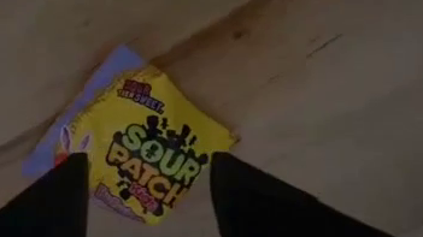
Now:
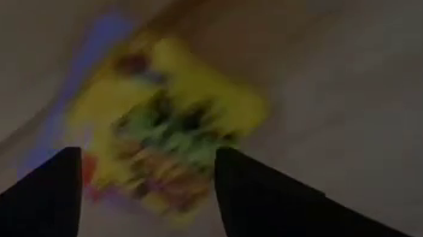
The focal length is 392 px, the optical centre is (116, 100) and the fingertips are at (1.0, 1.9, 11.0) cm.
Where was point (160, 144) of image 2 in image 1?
[146, 156]
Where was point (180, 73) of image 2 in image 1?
[170, 104]
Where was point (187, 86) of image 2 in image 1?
[173, 114]
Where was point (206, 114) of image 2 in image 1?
[188, 137]
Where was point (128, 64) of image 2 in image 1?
[130, 91]
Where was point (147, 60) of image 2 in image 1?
[147, 90]
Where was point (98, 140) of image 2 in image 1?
[96, 148]
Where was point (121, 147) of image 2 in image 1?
[114, 155]
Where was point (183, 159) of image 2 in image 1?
[163, 170]
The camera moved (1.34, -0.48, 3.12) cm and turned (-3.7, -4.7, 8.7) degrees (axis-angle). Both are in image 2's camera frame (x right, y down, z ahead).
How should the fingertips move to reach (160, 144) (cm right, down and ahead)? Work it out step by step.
Same point in image 1: (146, 156)
Lens distortion: small
With the camera's turn undone = (146, 156) rotated by (3.7, 4.7, -8.7) degrees = (184, 123)
Disparity in x = 184 - 160 = 24 px
Pixels from centre = 184 - 116 = 68 px
Depth = (focal length * move right - pixels from centre * move ahead) / disparity = (392 * 1.34 - 68 * 3.12) / 24 = (525.28 - 212.16) / 24 = 313.12 / 24 = 13.0 cm
Right of the camera = (x - centre x) * depth / focal length = (160 - 116) * 13.0 / 392 = 1.5 cm
Down from the camera = (y - centre y) * depth / focal length = (144 - 100) * 13.0 / 392 = 1.5 cm
From the fingertips = (right, down, depth) - fingertips = (1.5, 1.5, 13.0) - (1.0, 1.9, 11.0) = (0.5, -0.4, 2.0) cm
Between the fingers? no
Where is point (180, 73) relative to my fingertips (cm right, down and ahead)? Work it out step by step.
Same point in image 1: (170, 104)
Lens distortion: small
With the camera's turn undone = (170, 104) rotated by (3.7, 4.7, -8.7) degrees = (201, 68)
Disparity in x = 201 - 180 = 21 px
Pixels from centre = 201 - 116 = 85 px
Depth = (focal length * move right - pixels from centre * move ahead) / disparity = (392 * 1.34 - 85 * 3.12) / 21 = (525.28 - 265.2) / 21 = 260.08 / 21 = 12.4 cm
Right of the camera = (x - centre x) * depth / focal length = (180 - 116) * 12.4 / 392 = 2.0 cm
Down from the camera = (y - centre y) * depth / focal length = (73 - 100) * 12.4 / 392 = -0.9 cm
From the fingertips = (right, down, depth) - fingertips = (2.0, -0.9, 12.4) - (1.0, 1.9, 11.0) = (1.0, -2.8, 1.4) cm
Between the fingers? no
